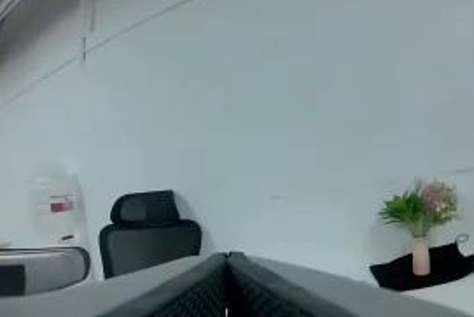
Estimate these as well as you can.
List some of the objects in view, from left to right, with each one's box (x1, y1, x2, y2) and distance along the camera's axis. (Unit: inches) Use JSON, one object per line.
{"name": "black office chair", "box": [100, 191, 201, 278], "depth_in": 44.8}
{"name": "green potted plant", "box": [380, 180, 458, 277], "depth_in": 27.5}
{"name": "pink vase", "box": [413, 236, 430, 277], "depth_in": 27.4}

